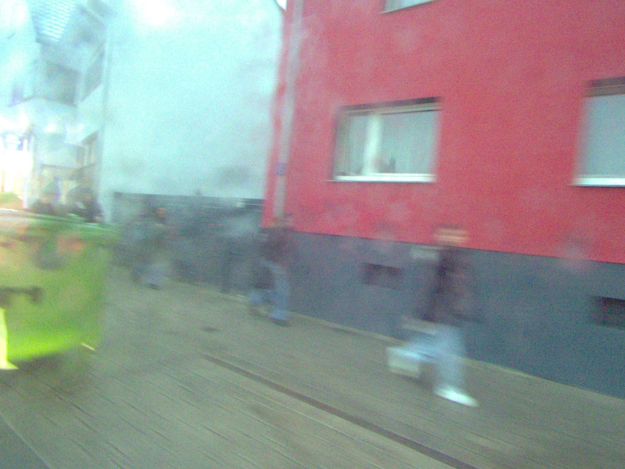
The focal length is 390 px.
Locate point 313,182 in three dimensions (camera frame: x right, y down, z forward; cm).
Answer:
(3, -85, 666)

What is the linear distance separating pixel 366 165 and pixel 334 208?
1002mm

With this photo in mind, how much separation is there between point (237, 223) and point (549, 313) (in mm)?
5602

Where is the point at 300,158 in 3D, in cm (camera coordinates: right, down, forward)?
(-20, -128, 684)

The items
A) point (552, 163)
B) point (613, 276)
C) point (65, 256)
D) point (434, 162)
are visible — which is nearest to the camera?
point (65, 256)

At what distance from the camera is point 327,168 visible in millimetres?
6504

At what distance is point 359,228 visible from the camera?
6093 mm

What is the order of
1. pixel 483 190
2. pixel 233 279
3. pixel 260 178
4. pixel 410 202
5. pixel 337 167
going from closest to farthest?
pixel 483 190, pixel 410 202, pixel 337 167, pixel 233 279, pixel 260 178

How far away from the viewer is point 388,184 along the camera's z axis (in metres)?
5.82

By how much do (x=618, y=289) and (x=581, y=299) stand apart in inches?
15.0

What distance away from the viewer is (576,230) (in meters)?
4.35

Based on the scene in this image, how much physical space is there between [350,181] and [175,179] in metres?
7.48

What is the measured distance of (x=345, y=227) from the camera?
623 cm

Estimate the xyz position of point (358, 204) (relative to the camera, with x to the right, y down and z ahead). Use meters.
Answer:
(0.73, -0.45, 6.11)

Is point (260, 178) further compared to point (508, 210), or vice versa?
point (260, 178)

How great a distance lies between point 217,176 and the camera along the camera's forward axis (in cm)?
1288

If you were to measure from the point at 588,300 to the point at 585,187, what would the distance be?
1.27 meters

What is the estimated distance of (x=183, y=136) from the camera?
12.0m

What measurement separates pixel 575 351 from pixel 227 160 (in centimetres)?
1119

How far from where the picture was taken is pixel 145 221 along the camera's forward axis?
764cm

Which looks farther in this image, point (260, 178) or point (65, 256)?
point (260, 178)

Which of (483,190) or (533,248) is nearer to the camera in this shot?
(533,248)

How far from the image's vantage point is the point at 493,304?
15.8 feet
